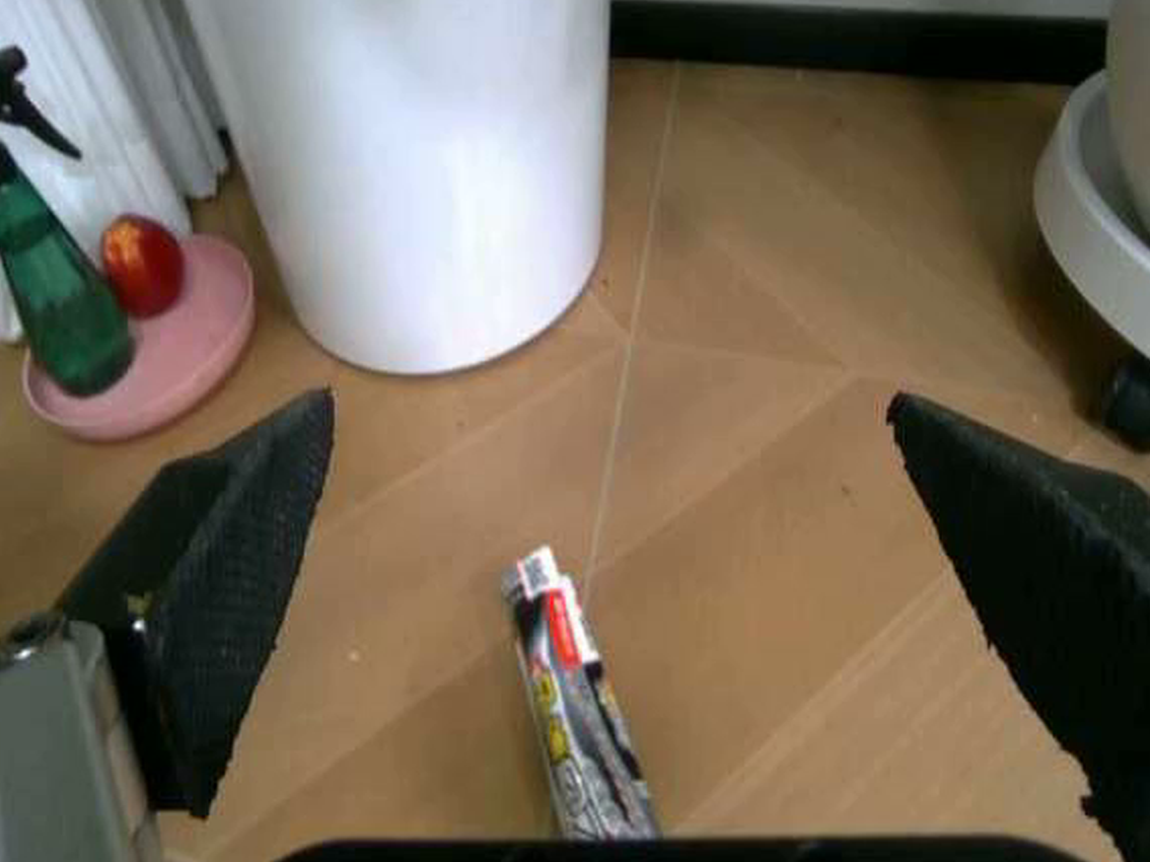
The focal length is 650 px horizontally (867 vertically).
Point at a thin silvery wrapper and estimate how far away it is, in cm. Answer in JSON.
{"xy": [597, 783], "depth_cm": 36.8}
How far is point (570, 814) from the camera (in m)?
0.372
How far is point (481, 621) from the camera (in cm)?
47.1
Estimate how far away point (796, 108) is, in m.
0.811
